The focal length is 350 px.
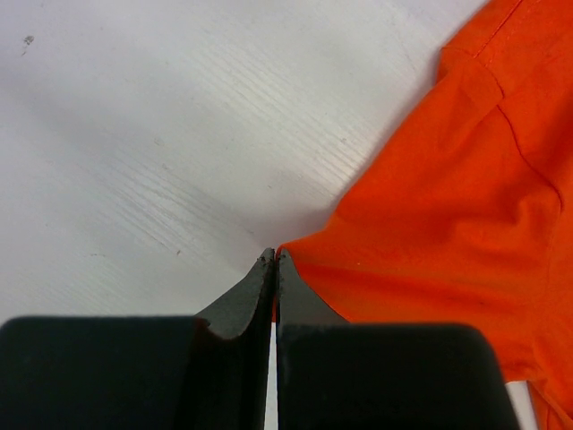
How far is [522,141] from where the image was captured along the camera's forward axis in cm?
19.6

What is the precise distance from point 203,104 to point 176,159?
3.3cm

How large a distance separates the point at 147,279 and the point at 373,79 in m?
0.169

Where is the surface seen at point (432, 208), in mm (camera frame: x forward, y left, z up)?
(197, -80, 5)

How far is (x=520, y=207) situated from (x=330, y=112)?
119 millimetres

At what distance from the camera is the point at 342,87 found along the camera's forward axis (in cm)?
18.9

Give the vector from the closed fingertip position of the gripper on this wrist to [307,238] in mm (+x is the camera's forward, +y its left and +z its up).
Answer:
(43, -16, 13)

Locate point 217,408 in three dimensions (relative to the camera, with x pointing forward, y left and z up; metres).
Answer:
(0.049, 0.011, -0.027)

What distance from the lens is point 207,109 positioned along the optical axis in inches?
7.38

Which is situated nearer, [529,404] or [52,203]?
[52,203]

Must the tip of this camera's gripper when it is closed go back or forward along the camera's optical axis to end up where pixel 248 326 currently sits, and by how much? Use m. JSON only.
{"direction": "back", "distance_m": 0.074}

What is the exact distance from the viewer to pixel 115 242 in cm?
19.6

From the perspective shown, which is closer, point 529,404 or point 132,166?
point 132,166

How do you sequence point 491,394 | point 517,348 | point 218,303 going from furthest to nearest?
point 517,348, point 218,303, point 491,394

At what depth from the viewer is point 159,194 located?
0.633 ft

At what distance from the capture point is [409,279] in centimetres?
19.4

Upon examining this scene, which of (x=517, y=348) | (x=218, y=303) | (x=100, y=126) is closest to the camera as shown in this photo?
(x=218, y=303)

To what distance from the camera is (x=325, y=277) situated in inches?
7.56

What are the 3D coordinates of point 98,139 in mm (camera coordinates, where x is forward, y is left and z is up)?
(187, 105, 42)

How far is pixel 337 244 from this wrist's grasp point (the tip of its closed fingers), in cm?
5.5

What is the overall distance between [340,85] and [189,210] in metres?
0.108

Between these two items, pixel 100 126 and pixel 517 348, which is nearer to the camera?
pixel 100 126

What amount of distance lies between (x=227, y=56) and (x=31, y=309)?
0.181m

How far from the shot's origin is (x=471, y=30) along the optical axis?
0.608ft

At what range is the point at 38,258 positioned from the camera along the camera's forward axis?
19.5cm

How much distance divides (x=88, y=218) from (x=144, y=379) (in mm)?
192

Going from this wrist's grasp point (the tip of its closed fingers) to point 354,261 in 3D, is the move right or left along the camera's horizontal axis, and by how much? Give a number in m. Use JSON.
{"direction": "right", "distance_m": 0.042}
